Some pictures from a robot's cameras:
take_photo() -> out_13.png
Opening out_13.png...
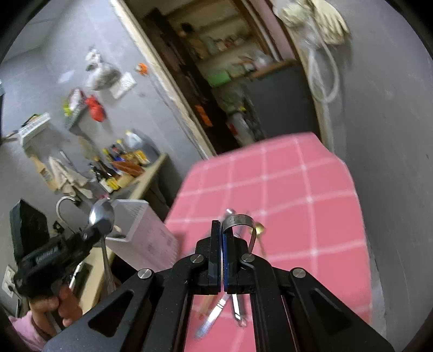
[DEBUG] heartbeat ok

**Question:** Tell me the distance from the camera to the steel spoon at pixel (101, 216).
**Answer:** 18.3 cm

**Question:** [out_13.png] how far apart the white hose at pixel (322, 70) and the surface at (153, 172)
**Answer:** 101.0 cm

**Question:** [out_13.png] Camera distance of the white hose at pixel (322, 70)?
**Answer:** 53.8 cm

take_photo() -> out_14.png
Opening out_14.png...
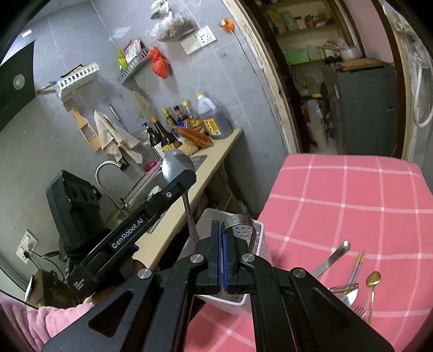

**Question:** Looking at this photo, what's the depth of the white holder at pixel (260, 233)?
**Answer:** 20.2 cm

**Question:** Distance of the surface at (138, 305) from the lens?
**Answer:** 4.5 cm

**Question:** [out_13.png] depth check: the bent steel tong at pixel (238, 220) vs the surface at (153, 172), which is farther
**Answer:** the surface at (153, 172)

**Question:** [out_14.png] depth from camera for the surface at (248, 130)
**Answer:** 82.6 cm

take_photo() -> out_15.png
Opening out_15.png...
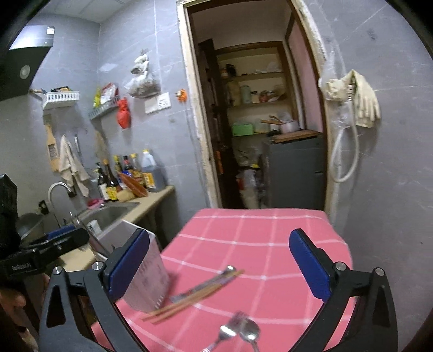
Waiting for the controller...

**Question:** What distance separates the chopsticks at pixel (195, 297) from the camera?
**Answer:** 28.2 cm

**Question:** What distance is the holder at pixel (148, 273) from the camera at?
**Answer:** 25.1 cm

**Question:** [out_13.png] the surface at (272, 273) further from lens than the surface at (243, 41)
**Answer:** no

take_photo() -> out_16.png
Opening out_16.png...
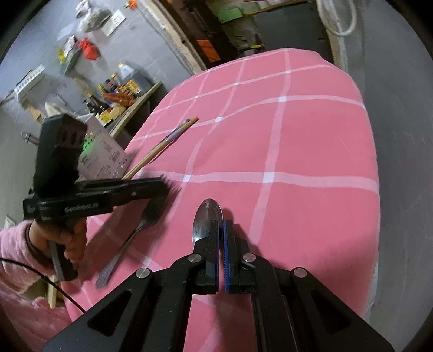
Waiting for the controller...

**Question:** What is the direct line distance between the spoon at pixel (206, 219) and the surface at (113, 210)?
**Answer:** 19.2 cm

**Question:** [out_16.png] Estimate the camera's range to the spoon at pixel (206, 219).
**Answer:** 12.2 cm

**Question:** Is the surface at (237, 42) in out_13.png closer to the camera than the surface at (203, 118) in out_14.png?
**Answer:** no

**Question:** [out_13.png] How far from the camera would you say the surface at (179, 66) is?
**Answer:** 126.8 cm

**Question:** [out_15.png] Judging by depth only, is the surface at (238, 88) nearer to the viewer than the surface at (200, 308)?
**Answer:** no

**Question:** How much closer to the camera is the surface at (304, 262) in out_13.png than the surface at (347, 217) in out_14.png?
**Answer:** 5.6 cm

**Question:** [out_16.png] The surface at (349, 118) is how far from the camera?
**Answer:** 11.3 cm

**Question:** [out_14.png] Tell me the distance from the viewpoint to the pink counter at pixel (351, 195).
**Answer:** 28.4 cm

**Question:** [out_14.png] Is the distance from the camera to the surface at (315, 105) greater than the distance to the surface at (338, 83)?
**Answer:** yes

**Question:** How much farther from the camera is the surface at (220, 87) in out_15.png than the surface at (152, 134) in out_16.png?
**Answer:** 121.8 cm

